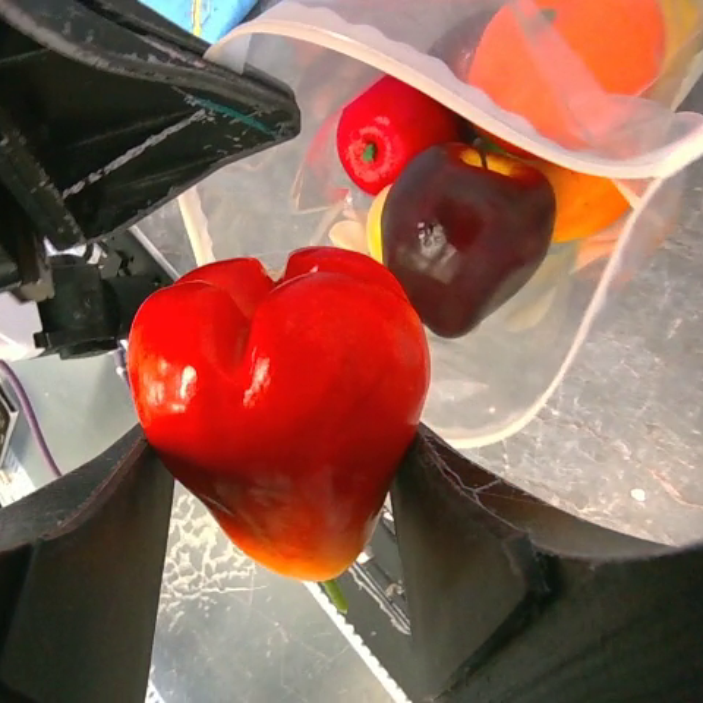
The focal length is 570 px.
To switch this shot from landscape to portrait, suppose you rotate it a quarter turn to the left, counterclockwise. Would the red pepper at column 281, row 388 then sit below or above the food at column 467, row 218?
Below.
If a laser pointer's dot moved from the food at column 467, row 218 to the red pepper at column 281, row 388 on a screen displaying this picture, would it travel right or left?
Left.
With y measured upward from the image's bottom edge, which of the food at column 467, row 218 or the red pepper at column 281, row 388 comes first when sorting by y ascending?
The red pepper.
If the red pepper at column 281, row 388 were put where the food at column 467, row 218 is and the food at column 467, row 218 where the red pepper at column 281, row 388 is, would the food at column 467, row 218 be moving toward the camera?
Yes.
Would an on-camera flash light the food at column 467, row 218 more strongly than the red pepper at column 281, row 388?
No.
